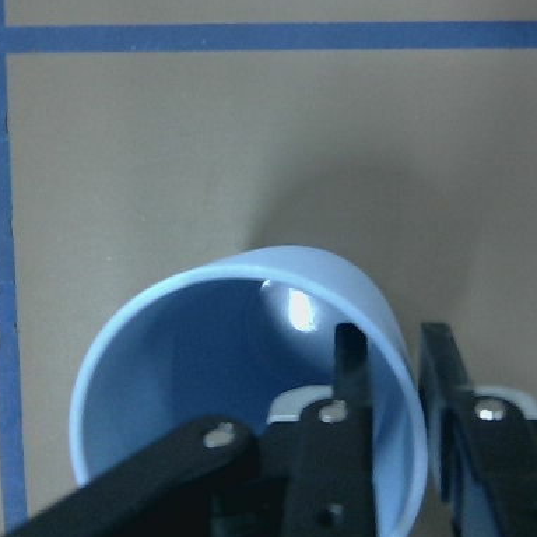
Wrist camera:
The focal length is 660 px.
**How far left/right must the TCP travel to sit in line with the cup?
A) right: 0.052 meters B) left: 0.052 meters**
B)

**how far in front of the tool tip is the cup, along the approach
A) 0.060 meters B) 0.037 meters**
A)

